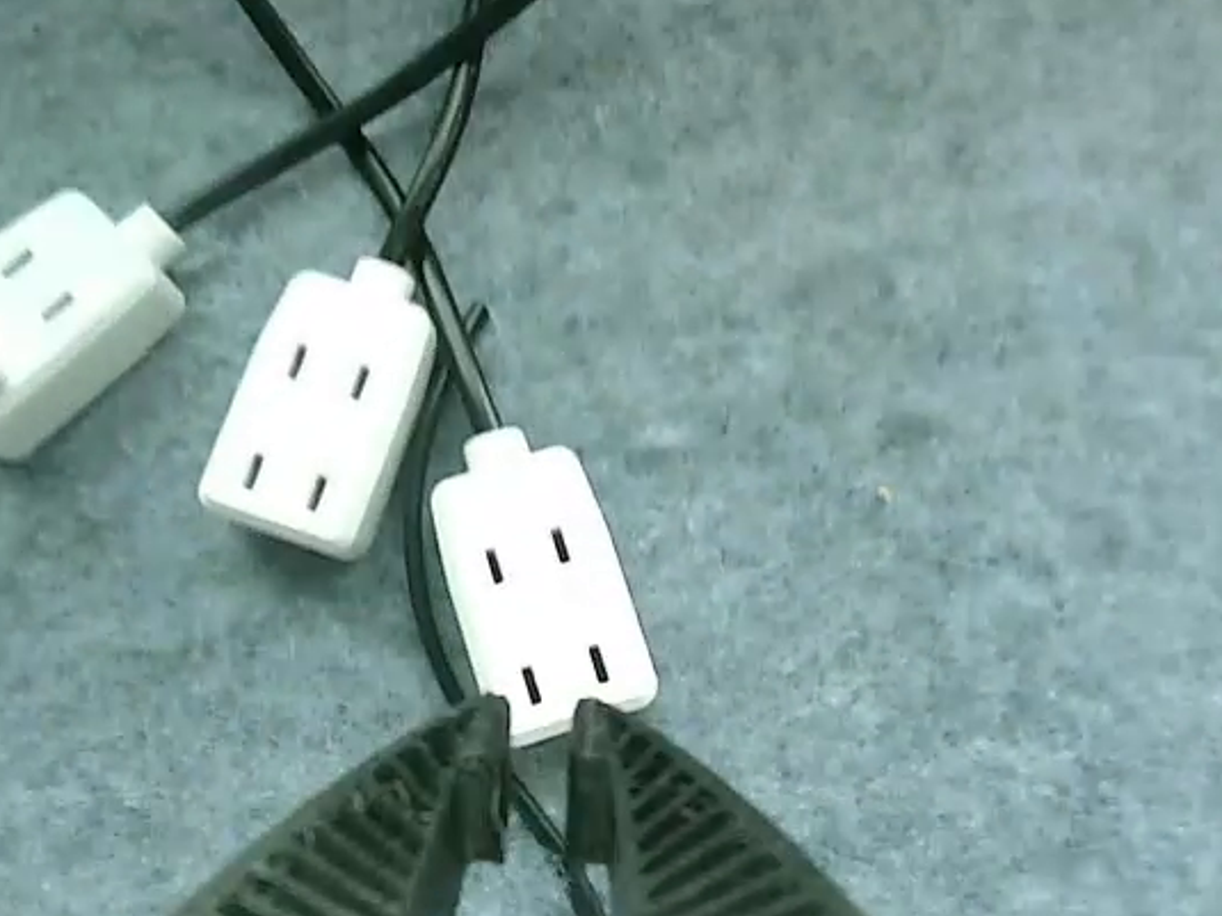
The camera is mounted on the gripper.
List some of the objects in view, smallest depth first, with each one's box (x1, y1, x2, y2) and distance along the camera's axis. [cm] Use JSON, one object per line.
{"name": "white electrical plug", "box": [432, 427, 658, 747], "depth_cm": 17.7}
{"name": "white electrical plug", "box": [199, 258, 434, 560], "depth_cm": 18.4}

